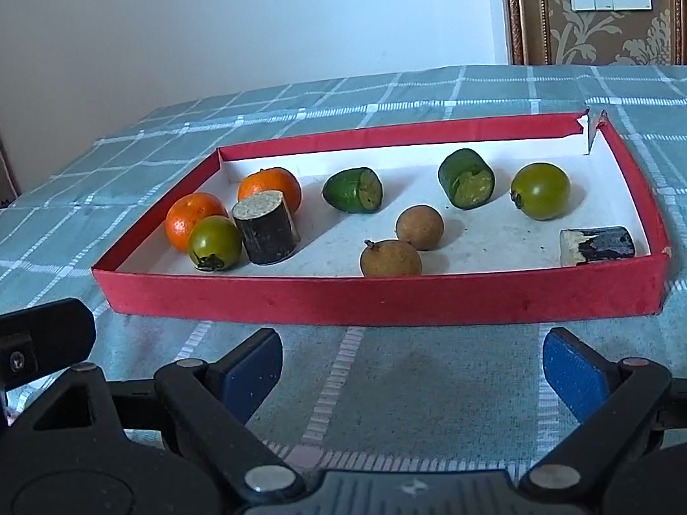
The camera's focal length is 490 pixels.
In a left-to-right scan of the image, is the green tomato at (216, 243) met before or after the midpoint?
before

Would the horizontal pixel coordinate of the centre be smaller than that of the green tomato at (216, 243)?
no

